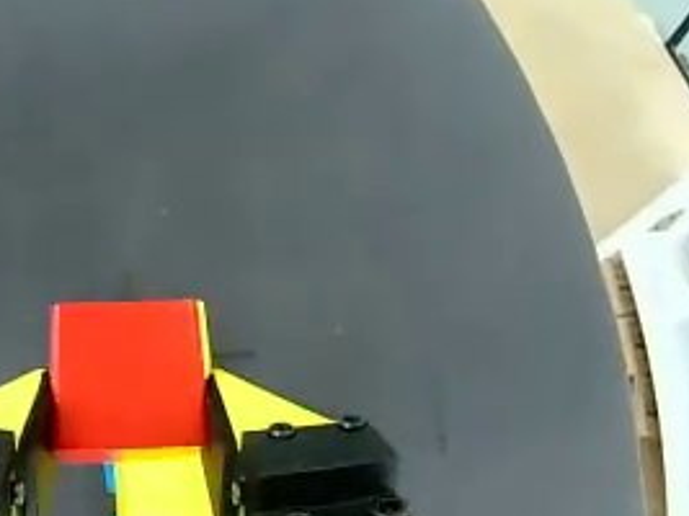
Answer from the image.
Which is the more faraway one, the spot at (16, 81) or the spot at (530, 187)? The spot at (530, 187) is further.
Which is the more faraway one, the spot at (156, 481) or the spot at (476, 316)? The spot at (476, 316) is further.
Which is the more faraway one, the spot at (545, 189) or the spot at (272, 176)? The spot at (545, 189) is further.
Could you check if the spot at (241, 274) is closer to the camera than 4.6 inches? No.
